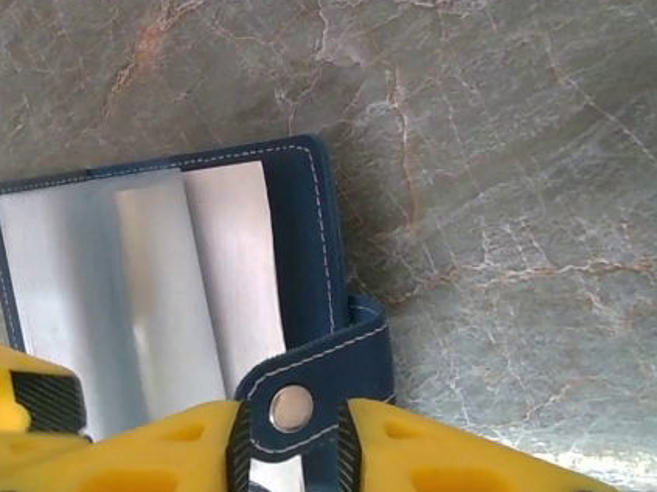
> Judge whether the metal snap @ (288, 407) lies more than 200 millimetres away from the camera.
No.
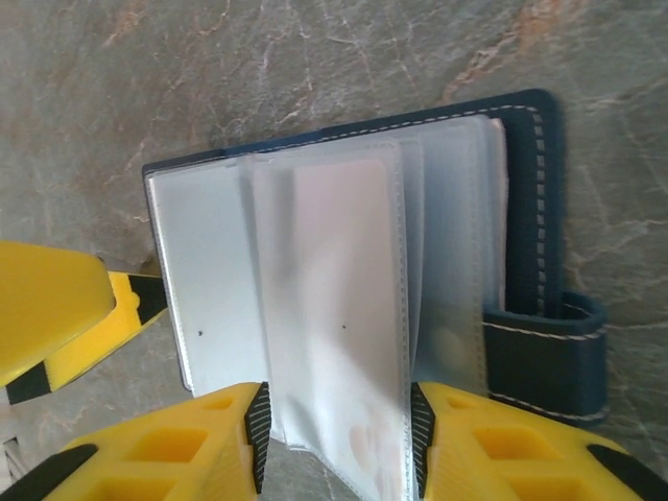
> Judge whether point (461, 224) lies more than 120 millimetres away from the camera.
No.
